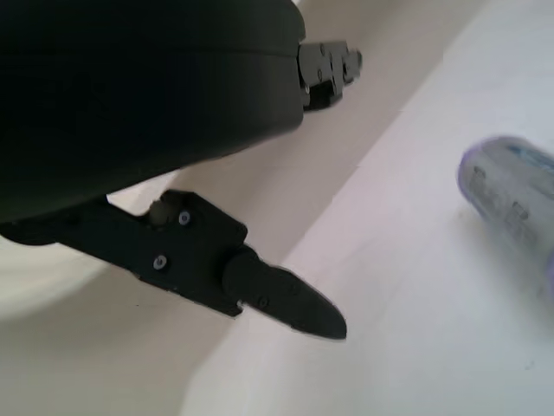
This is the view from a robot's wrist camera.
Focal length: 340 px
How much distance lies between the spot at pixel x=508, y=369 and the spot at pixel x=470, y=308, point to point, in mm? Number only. 37
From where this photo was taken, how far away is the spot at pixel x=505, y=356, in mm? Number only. 178
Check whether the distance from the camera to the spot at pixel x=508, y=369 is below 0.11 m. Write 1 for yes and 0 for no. 0
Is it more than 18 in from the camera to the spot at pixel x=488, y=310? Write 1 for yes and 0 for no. 0
